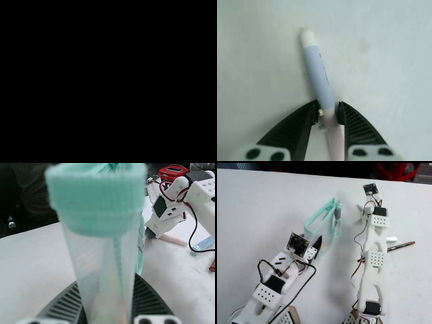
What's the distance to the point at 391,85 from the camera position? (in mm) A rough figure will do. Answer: 142 mm
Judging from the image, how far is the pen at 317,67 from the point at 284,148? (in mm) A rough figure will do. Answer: 68 mm
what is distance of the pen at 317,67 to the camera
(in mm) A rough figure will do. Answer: 128 mm
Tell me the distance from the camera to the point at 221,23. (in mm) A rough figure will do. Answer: 122 mm
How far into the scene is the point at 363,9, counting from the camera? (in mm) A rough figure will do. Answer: 139 mm
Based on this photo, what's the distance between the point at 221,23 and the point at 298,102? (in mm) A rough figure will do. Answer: 89 mm
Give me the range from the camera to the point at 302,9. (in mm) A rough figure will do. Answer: 132 mm
